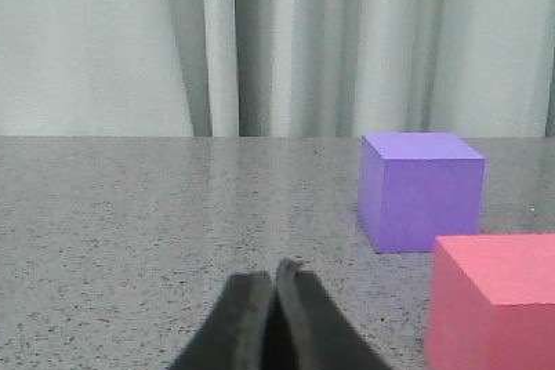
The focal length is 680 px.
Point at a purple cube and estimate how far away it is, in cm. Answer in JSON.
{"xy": [421, 187], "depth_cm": 39.8}
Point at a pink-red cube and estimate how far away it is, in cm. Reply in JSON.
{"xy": [537, 341], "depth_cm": 23.7}
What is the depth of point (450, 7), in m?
0.674
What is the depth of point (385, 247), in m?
0.408
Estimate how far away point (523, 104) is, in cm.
67.5
